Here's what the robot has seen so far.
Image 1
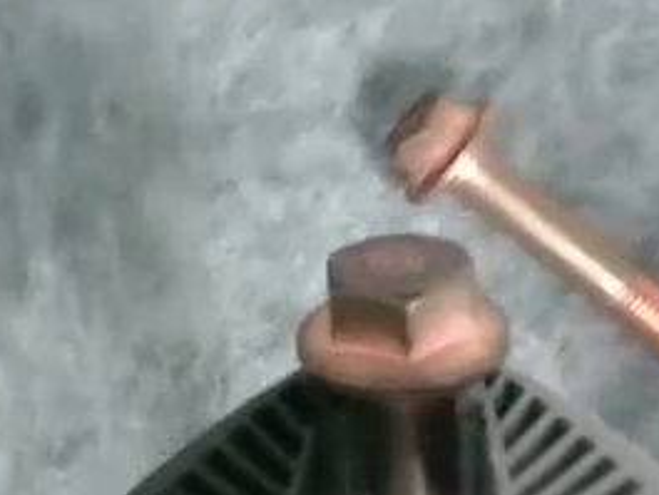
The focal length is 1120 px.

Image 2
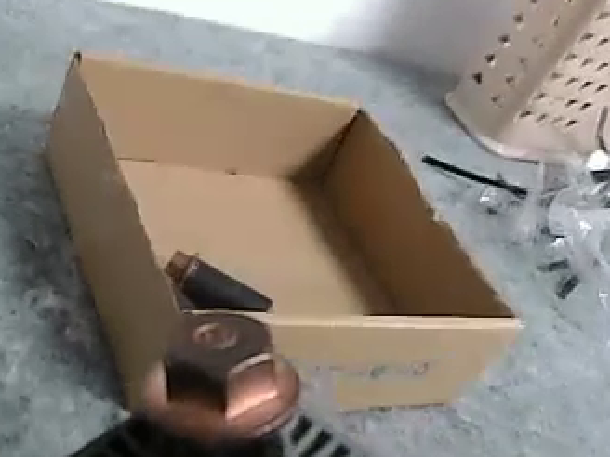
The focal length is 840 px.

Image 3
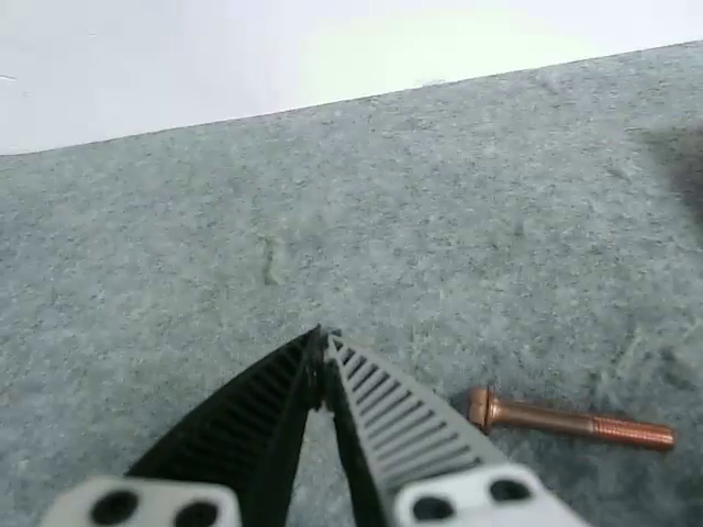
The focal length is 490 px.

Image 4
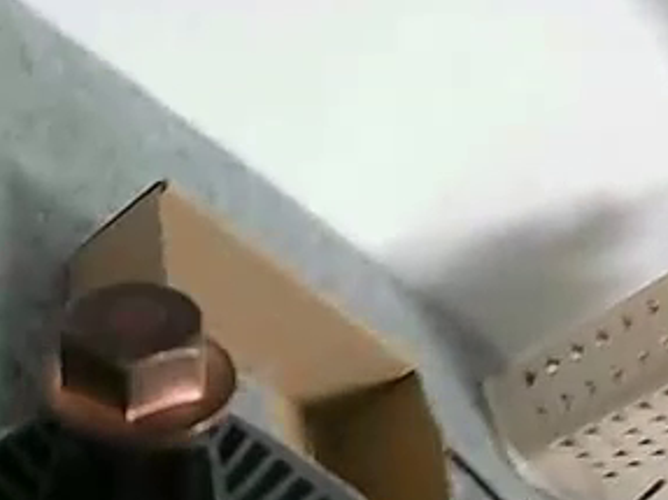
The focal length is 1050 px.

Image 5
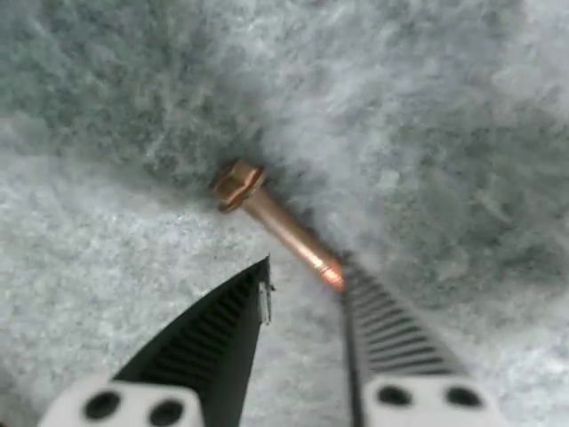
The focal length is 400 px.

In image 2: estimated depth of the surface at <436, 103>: 57.3 centimetres
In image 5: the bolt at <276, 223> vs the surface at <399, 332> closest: the surface at <399, 332>
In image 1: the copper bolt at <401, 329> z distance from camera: 11.2 centimetres
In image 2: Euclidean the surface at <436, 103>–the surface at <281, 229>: 22.7 centimetres
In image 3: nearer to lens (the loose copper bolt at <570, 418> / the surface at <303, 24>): the loose copper bolt at <570, 418>
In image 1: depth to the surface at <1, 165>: 16.4 centimetres
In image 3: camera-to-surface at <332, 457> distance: 19.0 centimetres
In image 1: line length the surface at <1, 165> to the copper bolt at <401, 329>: 7.7 centimetres
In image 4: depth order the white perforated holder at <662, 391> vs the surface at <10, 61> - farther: the white perforated holder at <662, 391>
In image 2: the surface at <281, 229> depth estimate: 38.6 centimetres
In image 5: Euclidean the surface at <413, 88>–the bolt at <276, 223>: 6.1 centimetres
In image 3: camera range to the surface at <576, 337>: 21.1 centimetres
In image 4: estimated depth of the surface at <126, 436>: 10.5 centimetres
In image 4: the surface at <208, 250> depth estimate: 36.4 centimetres
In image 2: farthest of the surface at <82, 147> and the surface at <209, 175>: the surface at <209, 175>
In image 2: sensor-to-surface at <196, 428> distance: 10.7 centimetres
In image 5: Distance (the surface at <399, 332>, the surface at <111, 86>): 10.5 centimetres
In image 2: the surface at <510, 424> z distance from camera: 35.7 centimetres
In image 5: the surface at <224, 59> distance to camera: 12.0 centimetres
